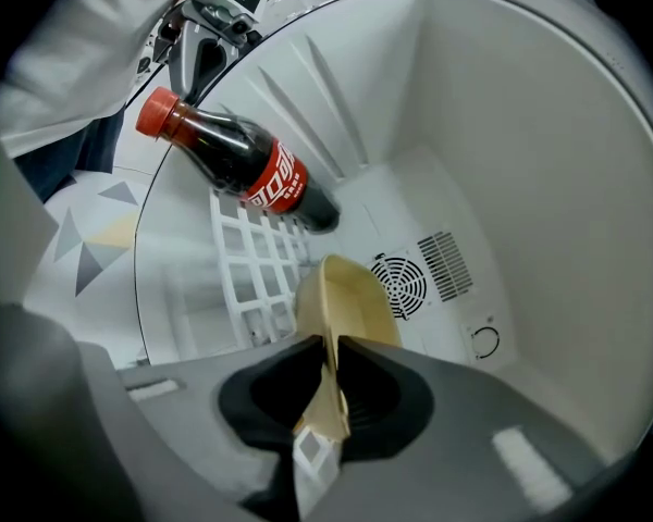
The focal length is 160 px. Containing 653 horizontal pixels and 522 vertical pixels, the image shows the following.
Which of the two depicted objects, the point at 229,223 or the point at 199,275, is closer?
the point at 229,223

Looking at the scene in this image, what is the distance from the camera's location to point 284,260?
0.169 m

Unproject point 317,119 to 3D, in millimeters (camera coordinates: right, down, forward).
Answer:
(-9, -137, 127)

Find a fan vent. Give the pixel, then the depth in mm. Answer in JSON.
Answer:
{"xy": [402, 283], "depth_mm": 211}

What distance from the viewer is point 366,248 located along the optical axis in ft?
0.763

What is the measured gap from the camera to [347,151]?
18.3cm

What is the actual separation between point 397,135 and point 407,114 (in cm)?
3.2

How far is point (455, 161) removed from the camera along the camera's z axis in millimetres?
154

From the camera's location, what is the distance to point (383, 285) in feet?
0.720

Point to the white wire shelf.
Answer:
[253, 260]

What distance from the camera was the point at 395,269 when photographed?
0.215m

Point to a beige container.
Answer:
[348, 298]

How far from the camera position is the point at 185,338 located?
179mm

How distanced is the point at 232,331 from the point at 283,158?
0.273m

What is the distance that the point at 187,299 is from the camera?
0.662 ft

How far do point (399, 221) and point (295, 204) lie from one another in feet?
0.486

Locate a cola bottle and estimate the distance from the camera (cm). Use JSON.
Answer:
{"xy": [253, 166], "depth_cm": 9.6}

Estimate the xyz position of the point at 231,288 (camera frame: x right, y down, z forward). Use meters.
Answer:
(-0.064, 0.019, 0.101)

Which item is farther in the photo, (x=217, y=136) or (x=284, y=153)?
(x=284, y=153)

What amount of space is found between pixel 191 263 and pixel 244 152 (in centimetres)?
22.1

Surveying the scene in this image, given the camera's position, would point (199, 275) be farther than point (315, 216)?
Yes
